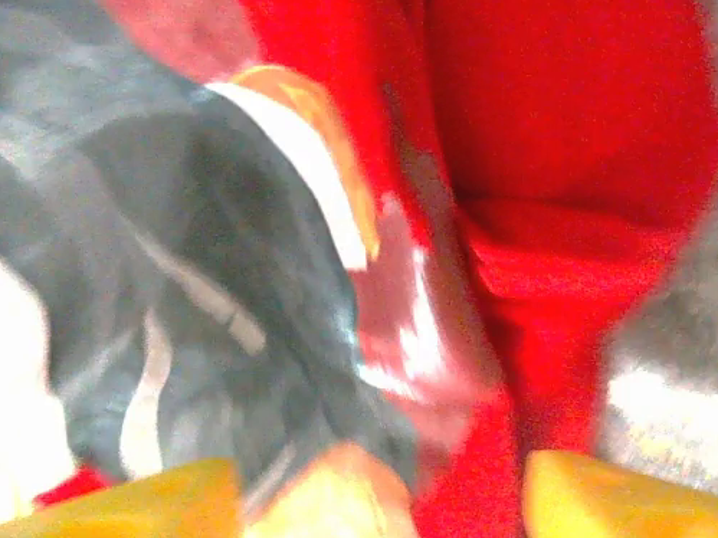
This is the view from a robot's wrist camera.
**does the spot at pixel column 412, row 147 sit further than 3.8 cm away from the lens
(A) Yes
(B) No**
A

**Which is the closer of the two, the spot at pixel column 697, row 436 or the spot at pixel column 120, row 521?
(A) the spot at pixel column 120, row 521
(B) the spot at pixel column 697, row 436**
A

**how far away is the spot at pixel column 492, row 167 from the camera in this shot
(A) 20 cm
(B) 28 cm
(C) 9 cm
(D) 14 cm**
C

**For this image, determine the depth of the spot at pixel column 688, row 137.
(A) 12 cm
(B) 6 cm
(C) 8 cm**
C

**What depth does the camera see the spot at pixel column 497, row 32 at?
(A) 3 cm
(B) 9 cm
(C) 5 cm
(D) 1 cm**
B

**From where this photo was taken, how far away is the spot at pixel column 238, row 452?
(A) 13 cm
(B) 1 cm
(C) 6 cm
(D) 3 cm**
A

